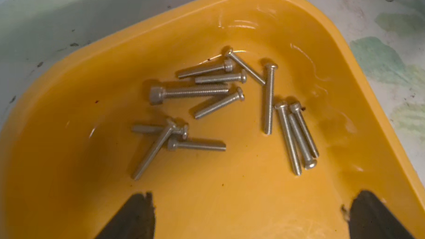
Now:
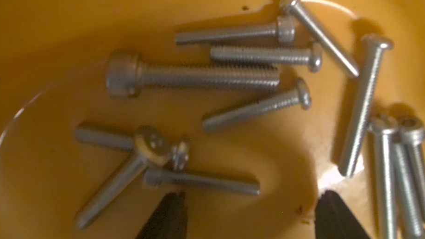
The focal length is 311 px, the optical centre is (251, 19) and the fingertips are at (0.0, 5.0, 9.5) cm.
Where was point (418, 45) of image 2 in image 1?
[288, 64]
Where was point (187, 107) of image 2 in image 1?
[185, 106]
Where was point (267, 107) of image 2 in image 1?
[224, 102]
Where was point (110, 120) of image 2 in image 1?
[147, 119]
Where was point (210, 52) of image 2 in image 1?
[194, 79]
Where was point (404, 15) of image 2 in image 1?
[280, 54]
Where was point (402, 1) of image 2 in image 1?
[277, 48]
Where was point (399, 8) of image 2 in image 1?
[277, 51]
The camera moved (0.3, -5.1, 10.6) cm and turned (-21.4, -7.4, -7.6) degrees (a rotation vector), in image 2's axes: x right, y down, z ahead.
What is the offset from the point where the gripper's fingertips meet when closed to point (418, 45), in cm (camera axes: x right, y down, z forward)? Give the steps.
Same point in image 1: (288, 64)
Lens distortion: small
Without the rotation = (288, 64) rotated by (21.4, 7.4, 7.6) degrees = (332, -46)
Disparity in y = -46 - 45 = -91 px
Pixels from centre = -46 - 19 = -65 px
Depth = (focal length * move down - pixels from centre * move ahead) / disparity = (311 * (-5.1) - (-65) * 10.6) / (-91) = (-1586.1 - (-689)) / (-91) = -897.1 / (-91) = 9.9 cm
Right of the camera = (x - centre x) * depth / focal length = (418 - 251) * 9.9 / 311 = 5.3 cm
Down from the camera = (y - centre y) * depth / focal length = (45 - 19) * 9.9 / 311 = 0.8 cm
From the fingertips = (right, down, depth) - fingertips = (5.3, 0.8, 9.9) - (0.0, 5.0, 9.5) = (5.3, -4.2, 0.4) cm
Between the fingers? no
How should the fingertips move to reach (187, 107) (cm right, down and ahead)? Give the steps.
Same point in image 1: (185, 106)
Lens distortion: small
Without the rotation = (185, 106) rotated by (21.4, 7.4, 7.6) degrees = (225, -19)
Disparity in y = -19 - 107 = -126 px
Pixels from centre = -19 - 19 = -38 px
Depth = (focal length * move down - pixels from centre * move ahead) / disparity = (311 * (-5.1) - (-38) * 10.6) / (-126) = (-1586.1 - (-402.8)) / (-126) = -1183.3 / (-126) = 9.4 cm
Right of the camera ≈ -1.9 cm
Down from the camera ≈ 2.5 cm
From the fingertips = (right, down, depth) - fingertips = (-1.9, 2.5, 9.4) - (0.0, 5.0, 9.5) = (-1.9, -2.5, -0.1) cm
Between the fingers? no
